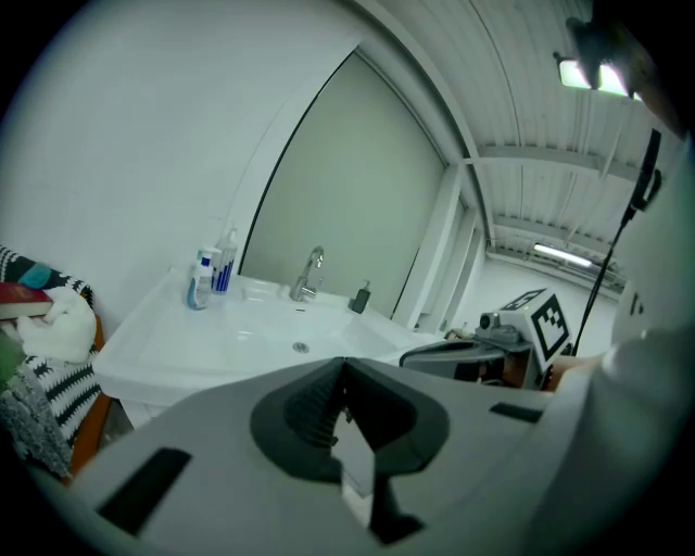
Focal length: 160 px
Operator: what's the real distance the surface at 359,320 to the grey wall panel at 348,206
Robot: 709 mm
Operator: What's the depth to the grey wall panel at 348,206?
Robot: 1008 mm
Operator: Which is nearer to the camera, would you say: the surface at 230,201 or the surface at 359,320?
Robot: the surface at 230,201
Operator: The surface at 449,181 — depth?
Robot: 1539 mm
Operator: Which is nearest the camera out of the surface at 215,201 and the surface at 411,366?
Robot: the surface at 411,366
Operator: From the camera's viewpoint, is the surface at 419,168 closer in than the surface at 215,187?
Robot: no
